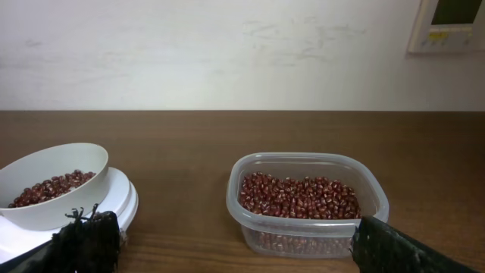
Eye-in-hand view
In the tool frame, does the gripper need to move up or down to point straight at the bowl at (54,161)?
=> It's down in the gripper's frame.
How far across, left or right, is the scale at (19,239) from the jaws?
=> It's 9.2 inches left.
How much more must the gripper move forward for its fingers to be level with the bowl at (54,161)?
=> The bowl at (54,161): 8.1 inches.
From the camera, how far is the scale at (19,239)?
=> I'd estimate 10.1 inches.
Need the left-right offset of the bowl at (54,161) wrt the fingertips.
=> Roughly 9.8 inches left.
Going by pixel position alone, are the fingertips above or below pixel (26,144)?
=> In the photo, the fingertips are below pixel (26,144).
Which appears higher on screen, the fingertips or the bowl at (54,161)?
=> The bowl at (54,161) is higher in the picture.
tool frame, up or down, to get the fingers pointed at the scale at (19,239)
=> Move down.
